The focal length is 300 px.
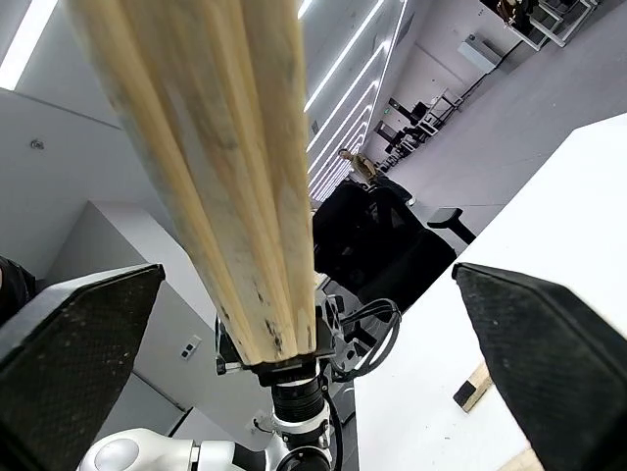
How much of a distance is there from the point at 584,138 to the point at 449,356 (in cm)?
47.1

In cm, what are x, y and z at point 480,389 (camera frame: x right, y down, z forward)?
(20.8, 16.3, 36.3)

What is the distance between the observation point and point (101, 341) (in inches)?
2.79

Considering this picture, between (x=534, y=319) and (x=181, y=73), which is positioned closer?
(x=534, y=319)

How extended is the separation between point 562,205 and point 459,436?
0.386 meters

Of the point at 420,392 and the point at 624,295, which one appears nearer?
the point at 624,295

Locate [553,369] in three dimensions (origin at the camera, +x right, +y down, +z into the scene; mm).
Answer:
(49, 23, 60)

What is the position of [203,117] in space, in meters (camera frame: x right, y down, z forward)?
(-0.039, -0.050, 0.109)

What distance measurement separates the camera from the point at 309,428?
0.319 metres

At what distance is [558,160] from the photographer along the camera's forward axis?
0.571 m

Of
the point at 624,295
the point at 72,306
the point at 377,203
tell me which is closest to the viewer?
the point at 72,306

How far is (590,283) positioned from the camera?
1.114 ft

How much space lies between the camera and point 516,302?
0.069 m

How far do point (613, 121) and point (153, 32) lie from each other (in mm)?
705

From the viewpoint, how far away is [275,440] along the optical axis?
34.8cm

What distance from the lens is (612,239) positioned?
0.349m

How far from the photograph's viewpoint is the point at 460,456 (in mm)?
336

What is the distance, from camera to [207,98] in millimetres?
106

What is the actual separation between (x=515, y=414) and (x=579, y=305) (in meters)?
0.030

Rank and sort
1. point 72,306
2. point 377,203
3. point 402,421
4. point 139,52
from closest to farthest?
1. point 72,306
2. point 139,52
3. point 402,421
4. point 377,203

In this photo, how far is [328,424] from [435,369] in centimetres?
22.3

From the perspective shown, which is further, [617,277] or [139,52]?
[617,277]

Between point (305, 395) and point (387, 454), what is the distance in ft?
0.764
